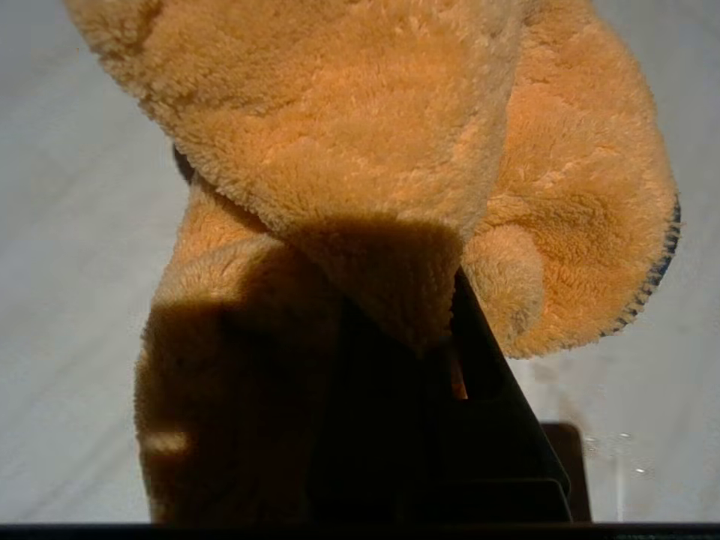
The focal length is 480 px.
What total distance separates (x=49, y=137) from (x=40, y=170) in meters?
0.013

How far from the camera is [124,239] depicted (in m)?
0.170

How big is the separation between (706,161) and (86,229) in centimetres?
23.7

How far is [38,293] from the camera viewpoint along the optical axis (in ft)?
0.536

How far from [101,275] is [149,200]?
0.031 meters

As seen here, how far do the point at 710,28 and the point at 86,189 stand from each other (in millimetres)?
262

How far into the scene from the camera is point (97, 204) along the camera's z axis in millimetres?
172

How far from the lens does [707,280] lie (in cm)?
18.0

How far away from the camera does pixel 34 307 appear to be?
162mm

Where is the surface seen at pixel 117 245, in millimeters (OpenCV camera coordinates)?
(-84, -8, 169)

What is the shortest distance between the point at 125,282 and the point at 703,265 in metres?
0.211

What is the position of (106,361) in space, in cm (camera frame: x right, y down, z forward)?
(-8.4, 3.0, 16.0)

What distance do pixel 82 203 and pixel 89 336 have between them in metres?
0.047

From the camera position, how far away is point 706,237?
0.184m

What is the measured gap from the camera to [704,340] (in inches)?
6.88

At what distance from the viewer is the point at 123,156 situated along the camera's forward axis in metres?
0.176

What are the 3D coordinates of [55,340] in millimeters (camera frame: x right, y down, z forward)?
(-100, 23, 160)

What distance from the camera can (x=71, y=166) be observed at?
173 mm
